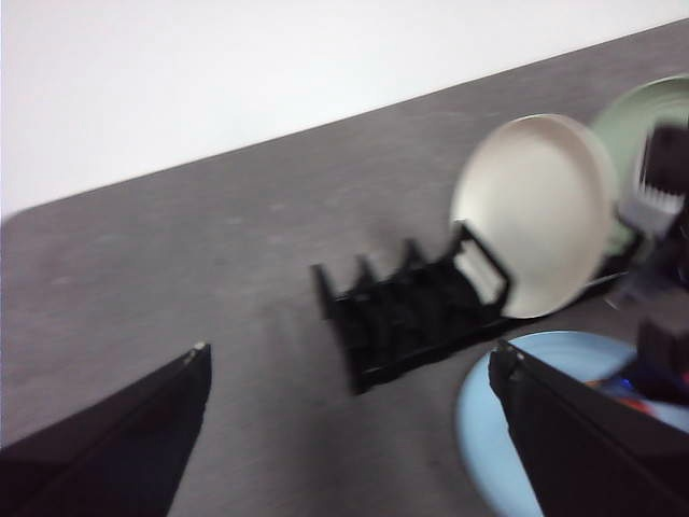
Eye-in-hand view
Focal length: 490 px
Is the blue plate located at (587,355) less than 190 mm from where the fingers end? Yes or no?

No.

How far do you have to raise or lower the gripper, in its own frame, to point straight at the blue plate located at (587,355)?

Down by 180 mm.

